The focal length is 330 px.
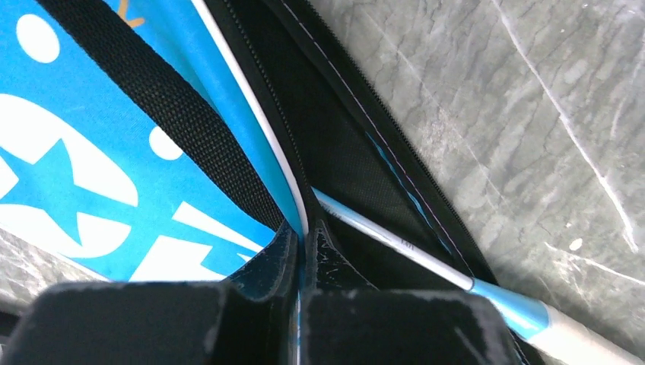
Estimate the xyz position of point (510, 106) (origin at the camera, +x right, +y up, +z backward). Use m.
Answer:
(0.086, 0.036, -0.149)

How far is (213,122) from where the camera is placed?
0.145 meters

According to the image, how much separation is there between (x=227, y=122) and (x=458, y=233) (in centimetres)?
13.6

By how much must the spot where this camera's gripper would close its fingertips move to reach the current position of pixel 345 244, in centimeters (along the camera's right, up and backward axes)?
(2.0, -1.7, -4.3)

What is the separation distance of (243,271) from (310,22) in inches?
4.21

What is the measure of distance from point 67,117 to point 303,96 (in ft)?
0.389

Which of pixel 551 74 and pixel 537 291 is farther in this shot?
pixel 537 291

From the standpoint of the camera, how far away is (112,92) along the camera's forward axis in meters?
0.153

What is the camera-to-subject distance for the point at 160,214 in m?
0.183

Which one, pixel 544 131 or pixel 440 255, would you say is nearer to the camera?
pixel 544 131

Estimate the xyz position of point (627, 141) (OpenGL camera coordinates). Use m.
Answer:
(0.143, 0.020, -0.152)

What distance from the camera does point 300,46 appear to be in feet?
0.471

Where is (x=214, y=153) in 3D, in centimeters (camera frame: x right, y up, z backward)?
(-5.0, 1.5, -15.3)

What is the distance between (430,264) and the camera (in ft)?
0.605

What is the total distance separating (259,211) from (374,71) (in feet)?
0.283

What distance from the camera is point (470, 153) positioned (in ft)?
0.531

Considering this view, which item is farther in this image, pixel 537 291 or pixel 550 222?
pixel 537 291

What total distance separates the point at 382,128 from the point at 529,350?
18.7 centimetres

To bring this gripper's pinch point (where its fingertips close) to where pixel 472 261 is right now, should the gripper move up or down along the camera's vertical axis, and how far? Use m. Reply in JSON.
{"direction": "down", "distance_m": 0.027}

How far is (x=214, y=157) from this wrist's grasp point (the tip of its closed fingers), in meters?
0.054

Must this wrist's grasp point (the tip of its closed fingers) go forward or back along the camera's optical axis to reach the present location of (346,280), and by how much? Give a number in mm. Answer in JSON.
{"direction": "back", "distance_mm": 70}

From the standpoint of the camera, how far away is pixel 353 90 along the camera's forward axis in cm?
15.1

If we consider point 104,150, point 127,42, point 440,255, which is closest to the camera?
point 127,42

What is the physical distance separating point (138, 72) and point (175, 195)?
0.065 m

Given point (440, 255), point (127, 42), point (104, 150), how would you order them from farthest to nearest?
point (440, 255), point (104, 150), point (127, 42)

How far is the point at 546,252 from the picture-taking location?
18.7 cm

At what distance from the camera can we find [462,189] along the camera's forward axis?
0.172m
